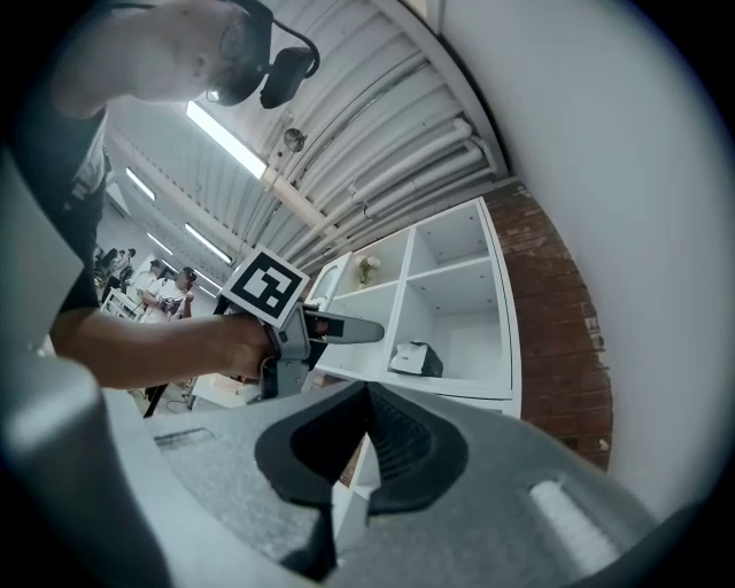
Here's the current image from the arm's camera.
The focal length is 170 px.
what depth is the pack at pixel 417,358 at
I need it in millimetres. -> 361 millimetres
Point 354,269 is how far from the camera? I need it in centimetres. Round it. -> 101 centimetres
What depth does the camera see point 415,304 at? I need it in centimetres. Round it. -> 58 centimetres
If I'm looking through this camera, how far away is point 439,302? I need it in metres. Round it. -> 0.61 metres
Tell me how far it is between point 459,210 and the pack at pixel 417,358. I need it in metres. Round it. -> 0.59 metres
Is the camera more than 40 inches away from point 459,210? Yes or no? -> no
